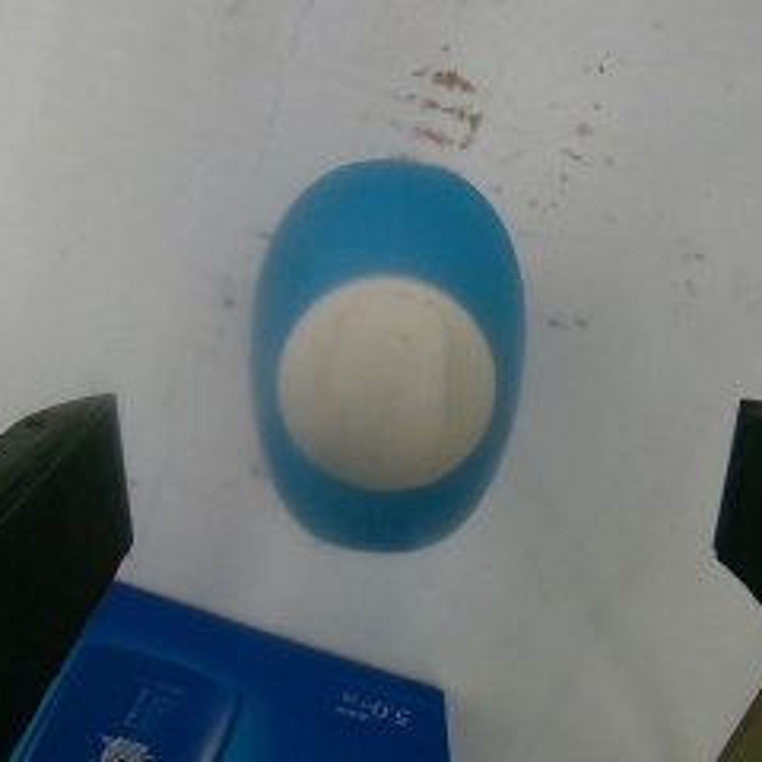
Question: Tell me how wide the cream cap is. Give it in cm.
Answer: ~3.2cm

